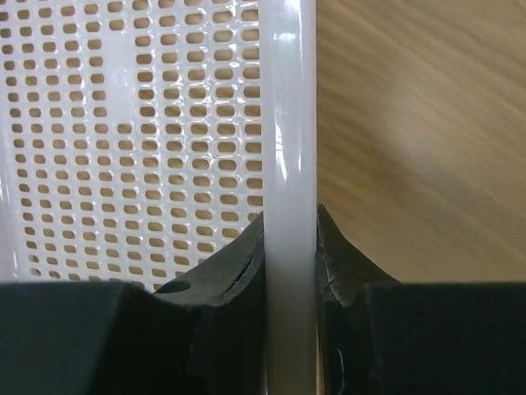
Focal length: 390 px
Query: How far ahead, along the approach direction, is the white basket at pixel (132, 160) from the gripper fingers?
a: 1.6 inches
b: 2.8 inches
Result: b
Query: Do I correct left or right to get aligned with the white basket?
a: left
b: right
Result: a
